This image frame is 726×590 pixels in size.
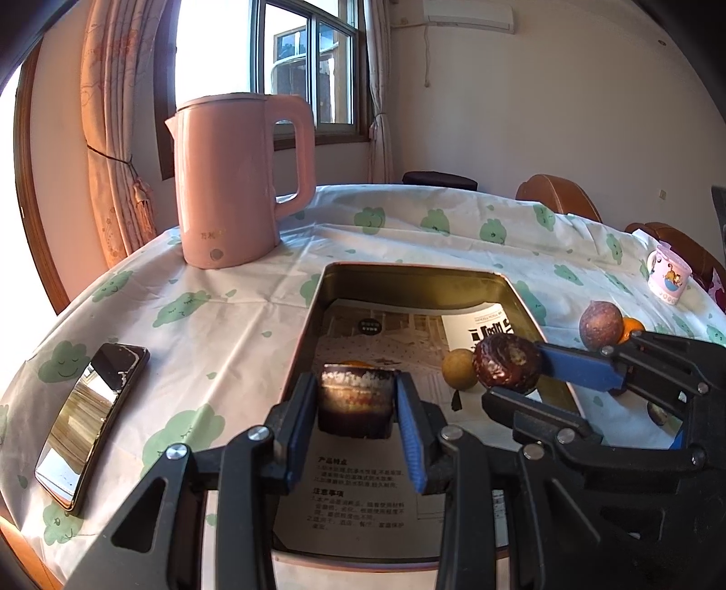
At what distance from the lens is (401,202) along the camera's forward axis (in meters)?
0.390

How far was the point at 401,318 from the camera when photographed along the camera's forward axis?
9.03 inches

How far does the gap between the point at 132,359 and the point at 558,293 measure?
0.430m

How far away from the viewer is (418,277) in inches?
8.69

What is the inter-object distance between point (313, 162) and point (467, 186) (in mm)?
1831

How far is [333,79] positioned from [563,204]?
1.781 meters

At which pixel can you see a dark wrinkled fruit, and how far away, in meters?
[506,363], 0.111 meters

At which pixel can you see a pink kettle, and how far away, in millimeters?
(241, 182), 280 millimeters

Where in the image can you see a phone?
(91, 427)

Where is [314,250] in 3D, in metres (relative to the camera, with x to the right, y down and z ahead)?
(-0.051, -0.075, 0.338)

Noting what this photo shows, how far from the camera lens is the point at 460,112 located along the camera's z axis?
181.7 cm

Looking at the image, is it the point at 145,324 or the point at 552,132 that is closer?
the point at 145,324

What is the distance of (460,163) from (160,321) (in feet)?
8.336

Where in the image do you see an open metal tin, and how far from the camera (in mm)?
[409, 269], 217 mm

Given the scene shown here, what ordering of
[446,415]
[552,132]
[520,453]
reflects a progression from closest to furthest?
[520,453] < [446,415] < [552,132]

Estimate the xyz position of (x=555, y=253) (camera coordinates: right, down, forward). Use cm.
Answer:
(32.3, -9.3, 35.6)

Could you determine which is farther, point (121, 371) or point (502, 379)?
point (121, 371)

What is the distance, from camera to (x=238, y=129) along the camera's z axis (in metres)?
0.243

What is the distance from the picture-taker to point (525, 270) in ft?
1.031

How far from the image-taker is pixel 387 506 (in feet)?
0.363

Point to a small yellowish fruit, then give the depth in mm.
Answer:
(461,368), 159 mm

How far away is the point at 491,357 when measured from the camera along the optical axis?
11.6 centimetres

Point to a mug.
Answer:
[667, 275]
